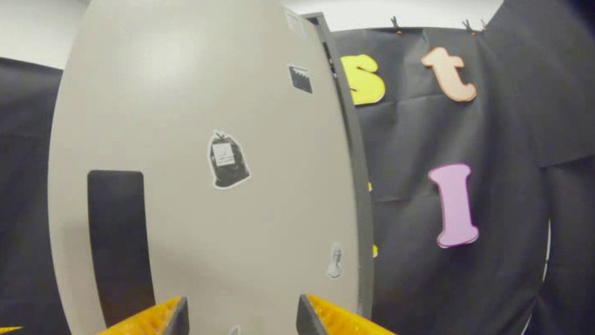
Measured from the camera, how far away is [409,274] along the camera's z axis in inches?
30.21

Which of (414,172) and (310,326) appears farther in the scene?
(414,172)

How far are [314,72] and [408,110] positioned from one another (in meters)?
0.642

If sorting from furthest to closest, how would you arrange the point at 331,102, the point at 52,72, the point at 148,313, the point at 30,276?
the point at 52,72 → the point at 30,276 → the point at 331,102 → the point at 148,313

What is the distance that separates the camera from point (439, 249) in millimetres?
758

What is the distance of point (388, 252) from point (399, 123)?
0.482m

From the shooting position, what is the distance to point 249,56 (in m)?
0.280

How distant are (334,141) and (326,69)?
0.469 ft

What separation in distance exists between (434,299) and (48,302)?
1327mm

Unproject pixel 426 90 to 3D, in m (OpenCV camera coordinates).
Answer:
(0.486, -0.323, 0.893)

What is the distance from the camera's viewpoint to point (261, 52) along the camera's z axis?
29.7 centimetres

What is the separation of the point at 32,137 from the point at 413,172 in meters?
1.468

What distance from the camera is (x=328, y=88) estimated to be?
0.395 m

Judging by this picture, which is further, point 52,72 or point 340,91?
point 52,72

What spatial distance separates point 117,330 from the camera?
0.079 metres

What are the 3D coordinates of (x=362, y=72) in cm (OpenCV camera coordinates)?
(26.0, -40.4, 96.4)

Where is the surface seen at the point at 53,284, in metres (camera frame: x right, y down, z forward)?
(-0.809, 0.444, 0.562)

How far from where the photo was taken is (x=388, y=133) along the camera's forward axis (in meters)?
0.898

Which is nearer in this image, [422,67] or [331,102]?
[331,102]

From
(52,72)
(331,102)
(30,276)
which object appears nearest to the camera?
(331,102)

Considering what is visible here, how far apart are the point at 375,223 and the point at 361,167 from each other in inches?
20.86

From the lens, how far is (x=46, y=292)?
537mm

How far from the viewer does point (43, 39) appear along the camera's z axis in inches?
41.03
